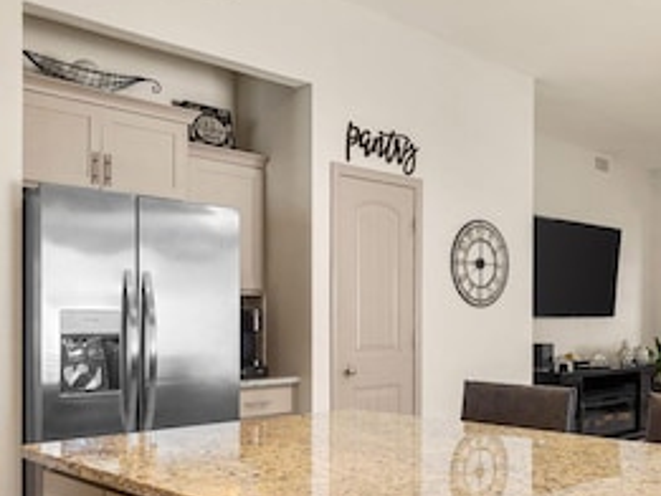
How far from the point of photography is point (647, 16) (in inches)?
181

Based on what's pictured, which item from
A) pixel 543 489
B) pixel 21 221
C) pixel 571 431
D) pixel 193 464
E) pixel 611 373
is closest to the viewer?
pixel 543 489

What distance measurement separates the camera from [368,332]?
4635mm

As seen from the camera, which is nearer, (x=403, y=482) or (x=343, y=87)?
(x=403, y=482)

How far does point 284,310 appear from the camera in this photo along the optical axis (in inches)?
177

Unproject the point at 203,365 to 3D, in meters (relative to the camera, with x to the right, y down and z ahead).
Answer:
(-0.56, 0.54, 3.65)

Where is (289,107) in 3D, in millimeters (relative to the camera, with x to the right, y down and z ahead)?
(-204, -794, 4624)

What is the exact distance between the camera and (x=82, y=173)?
384 centimetres

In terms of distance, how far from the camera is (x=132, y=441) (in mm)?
2252

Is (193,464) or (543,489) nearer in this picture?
(543,489)

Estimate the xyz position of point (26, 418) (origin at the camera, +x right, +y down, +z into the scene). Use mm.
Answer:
(-1176, 685, 3256)

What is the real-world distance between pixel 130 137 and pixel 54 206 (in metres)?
0.84

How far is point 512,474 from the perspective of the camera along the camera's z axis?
1673 mm

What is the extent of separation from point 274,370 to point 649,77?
11.7ft

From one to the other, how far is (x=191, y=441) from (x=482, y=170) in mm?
3692

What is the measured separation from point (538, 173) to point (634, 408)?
8.21 feet

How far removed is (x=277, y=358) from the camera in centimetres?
455

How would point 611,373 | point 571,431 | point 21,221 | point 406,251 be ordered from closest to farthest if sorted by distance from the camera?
point 571,431
point 21,221
point 406,251
point 611,373

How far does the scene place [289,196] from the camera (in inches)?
179

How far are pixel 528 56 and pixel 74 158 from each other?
124 inches

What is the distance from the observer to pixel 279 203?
181 inches

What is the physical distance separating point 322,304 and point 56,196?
159 centimetres
